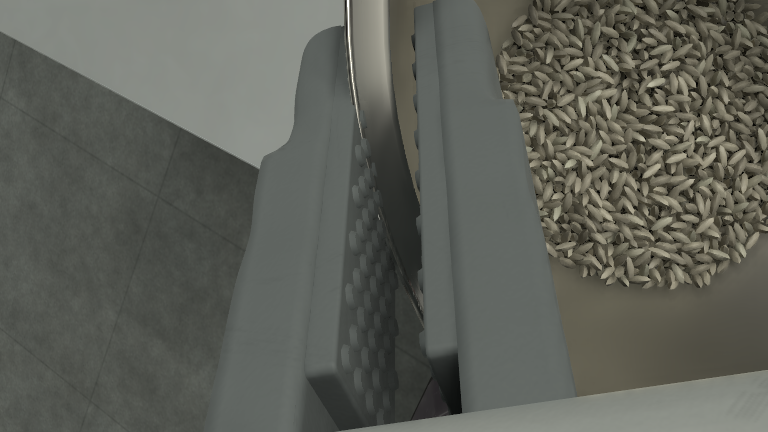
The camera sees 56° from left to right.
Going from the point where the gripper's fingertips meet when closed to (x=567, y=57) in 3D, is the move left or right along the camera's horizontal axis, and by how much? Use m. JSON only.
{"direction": "right", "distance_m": 0.052}

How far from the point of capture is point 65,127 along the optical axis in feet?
5.114

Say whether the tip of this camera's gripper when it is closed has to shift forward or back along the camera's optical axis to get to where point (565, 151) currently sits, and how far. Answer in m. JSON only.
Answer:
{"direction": "forward", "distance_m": 0.081}

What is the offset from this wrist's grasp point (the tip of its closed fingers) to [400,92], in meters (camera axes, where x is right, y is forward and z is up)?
(0.000, 0.021, -0.011)

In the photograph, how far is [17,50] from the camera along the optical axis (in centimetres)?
160.2

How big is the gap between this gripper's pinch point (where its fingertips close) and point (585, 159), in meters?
0.102

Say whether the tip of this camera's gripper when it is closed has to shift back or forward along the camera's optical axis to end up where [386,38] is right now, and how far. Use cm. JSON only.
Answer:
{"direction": "back", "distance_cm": 3.2}

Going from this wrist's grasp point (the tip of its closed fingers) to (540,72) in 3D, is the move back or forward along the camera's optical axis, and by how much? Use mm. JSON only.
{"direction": "forward", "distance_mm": 80}

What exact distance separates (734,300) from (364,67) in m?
0.163

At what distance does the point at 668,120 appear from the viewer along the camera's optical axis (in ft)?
0.736

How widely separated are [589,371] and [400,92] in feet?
0.284

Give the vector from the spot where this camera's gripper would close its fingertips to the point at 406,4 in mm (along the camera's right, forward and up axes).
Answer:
(1, 20, 9)

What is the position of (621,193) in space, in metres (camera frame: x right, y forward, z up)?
(0.074, 0.227, 0.007)

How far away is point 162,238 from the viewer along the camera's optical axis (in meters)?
1.467

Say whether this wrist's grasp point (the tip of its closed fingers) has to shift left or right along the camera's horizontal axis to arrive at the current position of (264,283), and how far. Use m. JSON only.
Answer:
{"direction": "left", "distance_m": 0.017}

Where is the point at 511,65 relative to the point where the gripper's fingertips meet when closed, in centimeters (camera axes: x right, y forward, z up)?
(3.5, 7.8, 0.7)

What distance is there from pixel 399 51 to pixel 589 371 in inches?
3.71

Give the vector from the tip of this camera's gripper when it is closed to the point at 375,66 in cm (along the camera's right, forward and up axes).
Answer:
(-0.5, -3.4, -1.6)

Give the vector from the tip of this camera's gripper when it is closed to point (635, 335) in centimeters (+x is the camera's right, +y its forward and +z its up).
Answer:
(6.8, 6.7, -7.2)

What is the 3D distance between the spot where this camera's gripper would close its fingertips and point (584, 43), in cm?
10.1
